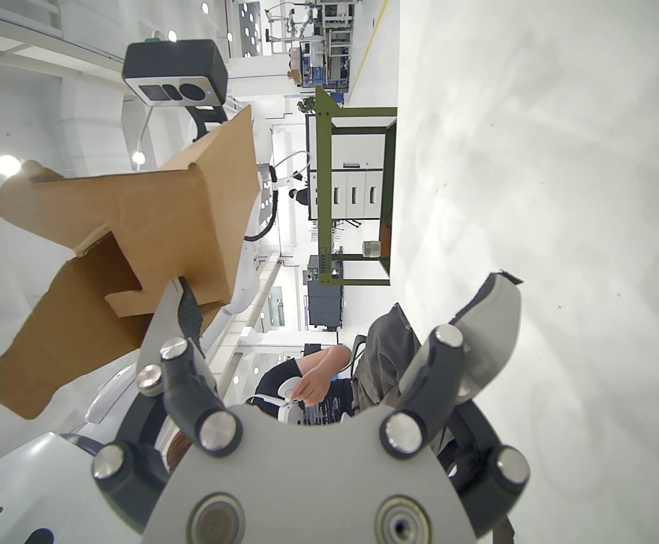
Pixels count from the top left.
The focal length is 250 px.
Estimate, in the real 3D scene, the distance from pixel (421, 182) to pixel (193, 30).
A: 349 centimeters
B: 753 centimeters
B
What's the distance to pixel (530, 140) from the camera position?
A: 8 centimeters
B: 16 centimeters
B
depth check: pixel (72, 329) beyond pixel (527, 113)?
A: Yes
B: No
B
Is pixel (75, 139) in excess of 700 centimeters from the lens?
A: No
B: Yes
A
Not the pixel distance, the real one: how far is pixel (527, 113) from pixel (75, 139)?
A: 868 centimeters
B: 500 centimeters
B
